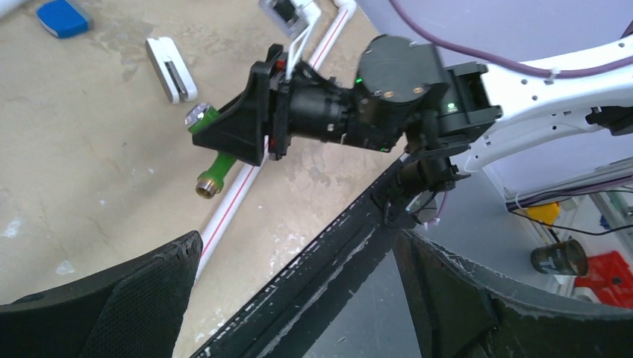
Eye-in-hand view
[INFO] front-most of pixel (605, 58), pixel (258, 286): pixel (605, 58)
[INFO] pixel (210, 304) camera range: 43.1 centimetres
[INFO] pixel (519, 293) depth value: 8.0 centimetres
